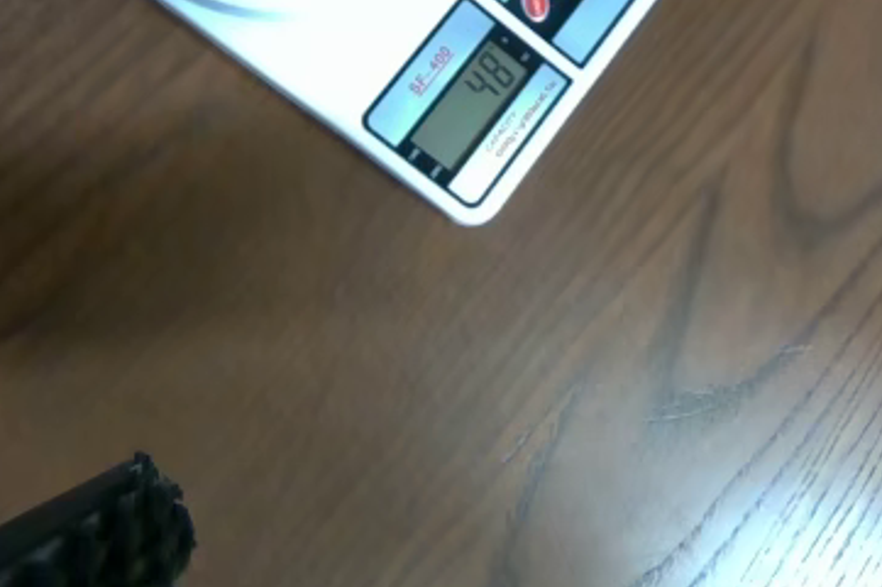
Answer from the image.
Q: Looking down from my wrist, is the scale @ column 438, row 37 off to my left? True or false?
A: True.
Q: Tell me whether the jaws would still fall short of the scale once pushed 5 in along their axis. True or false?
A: True.
